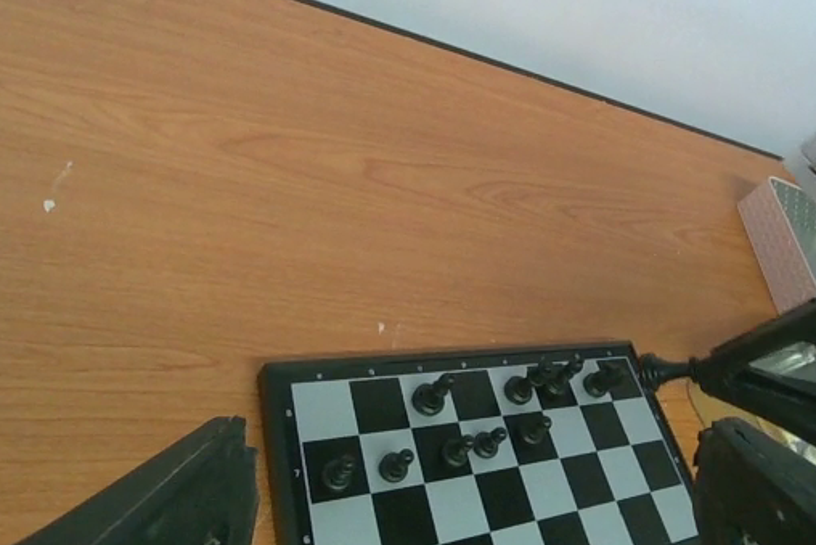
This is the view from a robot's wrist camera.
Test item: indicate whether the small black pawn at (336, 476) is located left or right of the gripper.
Left.
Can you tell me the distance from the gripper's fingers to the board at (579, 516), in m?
0.315 metres.
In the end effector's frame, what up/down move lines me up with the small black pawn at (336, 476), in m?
0.175 metres down.
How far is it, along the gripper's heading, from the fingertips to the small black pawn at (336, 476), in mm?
164 millimetres.
